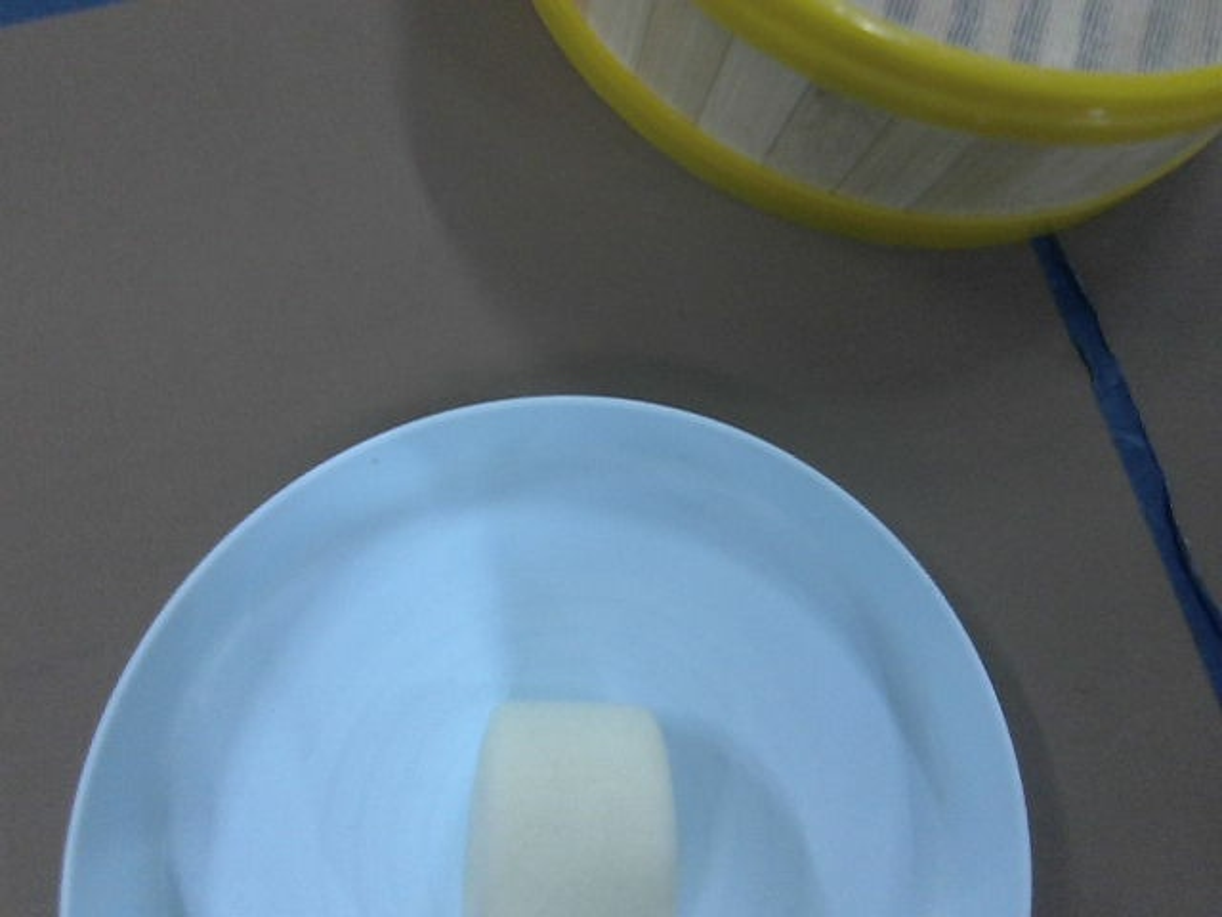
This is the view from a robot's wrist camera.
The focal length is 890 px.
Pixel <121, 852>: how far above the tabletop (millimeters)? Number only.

17

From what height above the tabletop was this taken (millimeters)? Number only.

202

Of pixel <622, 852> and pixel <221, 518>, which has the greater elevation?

pixel <622, 852>

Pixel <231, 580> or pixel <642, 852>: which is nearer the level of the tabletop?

pixel <231, 580>

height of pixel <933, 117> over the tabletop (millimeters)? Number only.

53

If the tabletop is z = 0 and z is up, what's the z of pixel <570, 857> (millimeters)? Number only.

45

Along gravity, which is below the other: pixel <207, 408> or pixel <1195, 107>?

pixel <207, 408>

